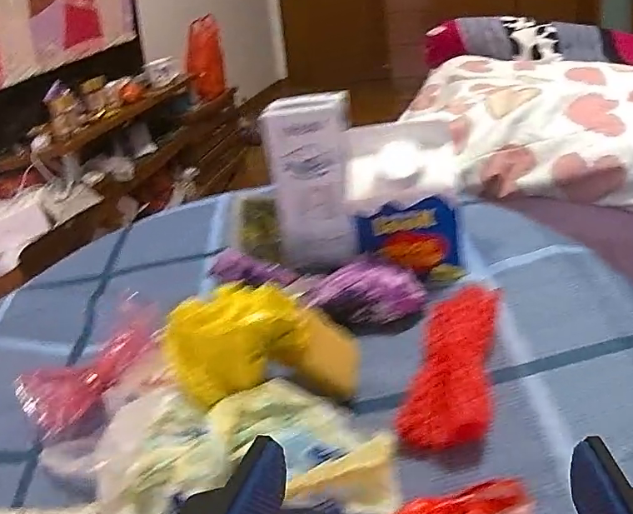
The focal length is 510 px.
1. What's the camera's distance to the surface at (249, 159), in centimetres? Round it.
~256 cm.
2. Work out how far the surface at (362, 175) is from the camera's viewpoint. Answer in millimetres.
~336 mm.
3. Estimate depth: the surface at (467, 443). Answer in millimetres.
~236 mm.
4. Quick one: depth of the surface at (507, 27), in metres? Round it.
~1.49 m.
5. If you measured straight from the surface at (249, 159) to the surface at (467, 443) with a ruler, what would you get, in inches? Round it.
~96 in.
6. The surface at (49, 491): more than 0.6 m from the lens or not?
No.
